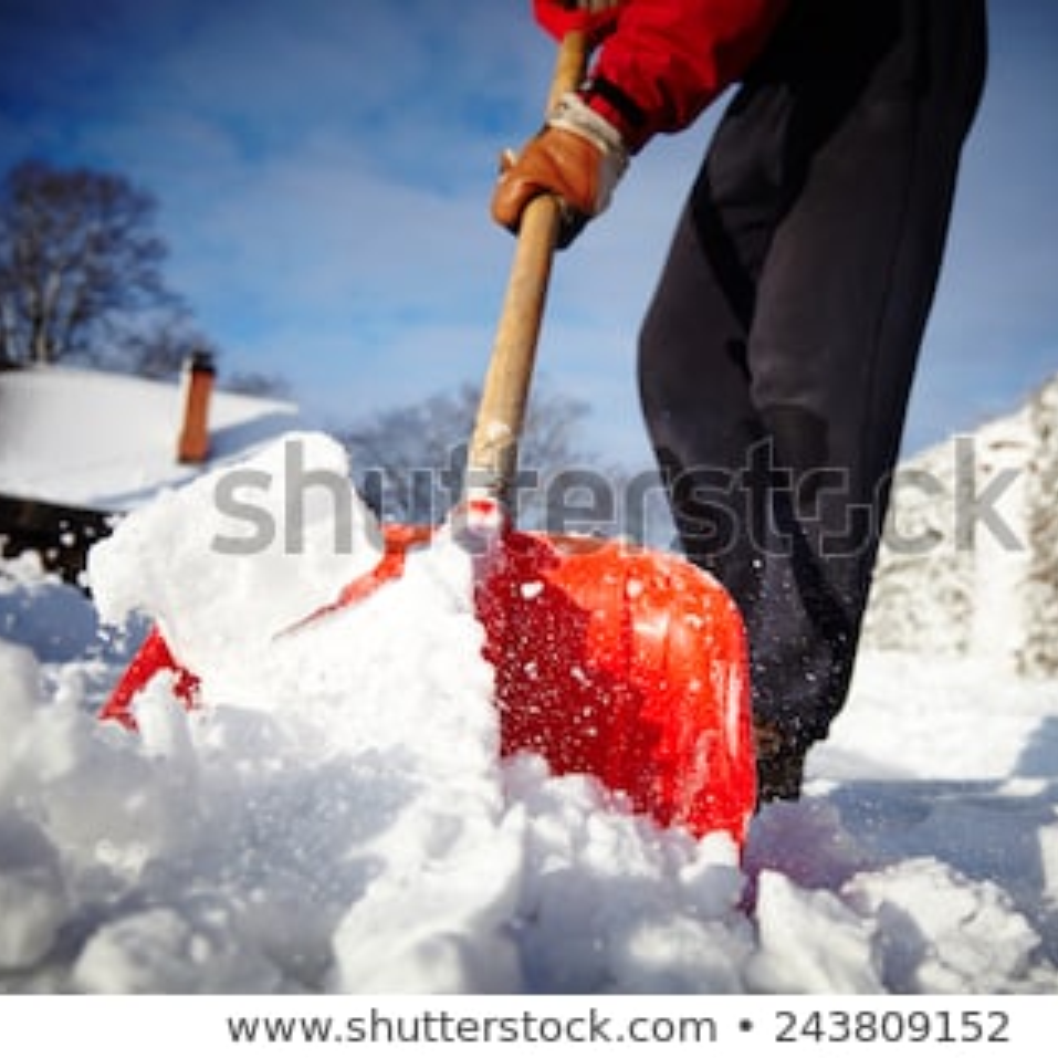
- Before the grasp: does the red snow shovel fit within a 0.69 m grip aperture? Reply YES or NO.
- YES
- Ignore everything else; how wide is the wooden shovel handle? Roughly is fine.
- 0.03 m
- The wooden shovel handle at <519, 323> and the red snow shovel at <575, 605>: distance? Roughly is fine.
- 0.28 m
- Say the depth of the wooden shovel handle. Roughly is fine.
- 0.93 m
